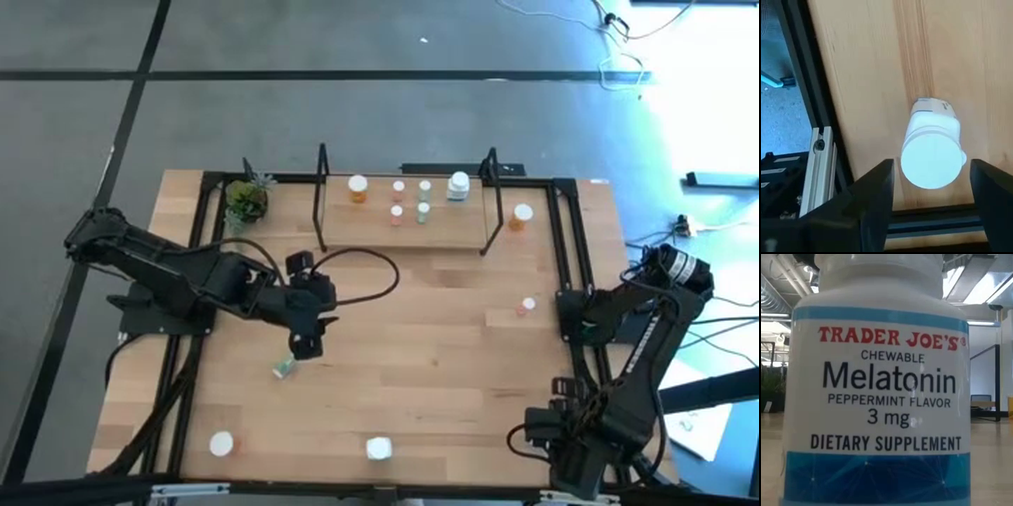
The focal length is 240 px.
Along the approach vector, what's the offset from the TCP to the white bottle near (930, 146)? Roughly 33 mm.
